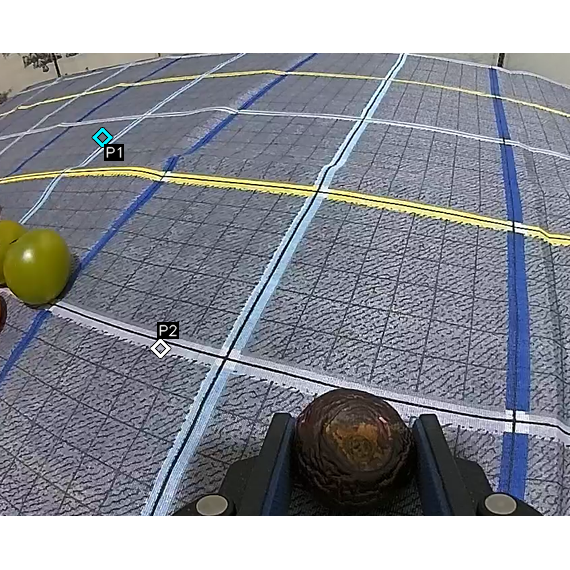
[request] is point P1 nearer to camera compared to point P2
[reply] no
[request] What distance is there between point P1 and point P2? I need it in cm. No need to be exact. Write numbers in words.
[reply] twenty-six centimetres
